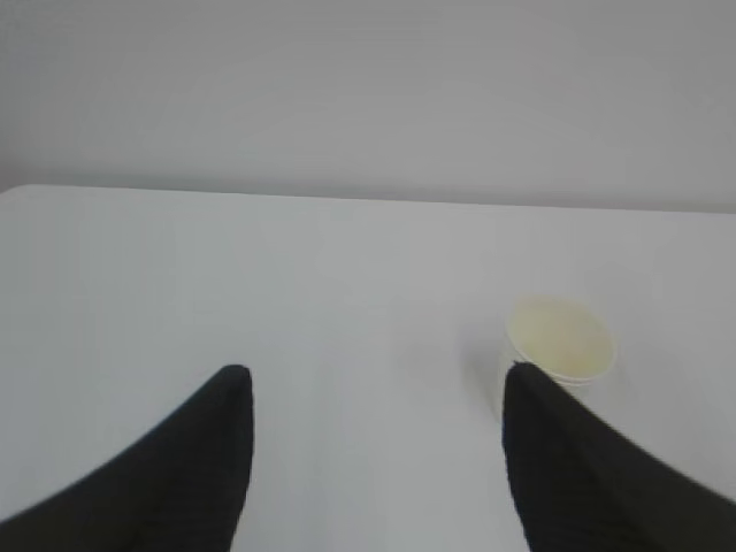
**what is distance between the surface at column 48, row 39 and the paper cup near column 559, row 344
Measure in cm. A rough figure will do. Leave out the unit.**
49

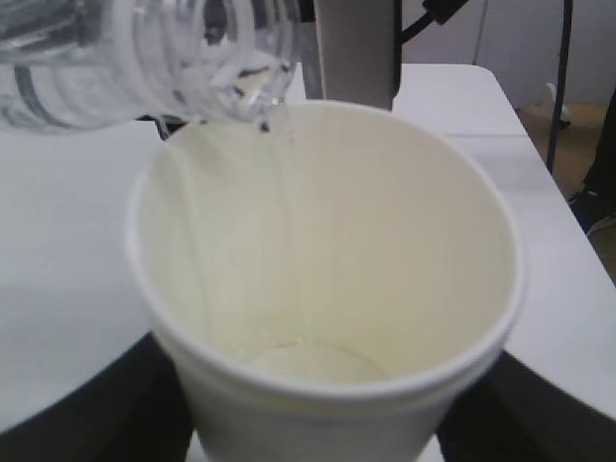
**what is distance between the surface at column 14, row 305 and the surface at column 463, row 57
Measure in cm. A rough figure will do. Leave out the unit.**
171

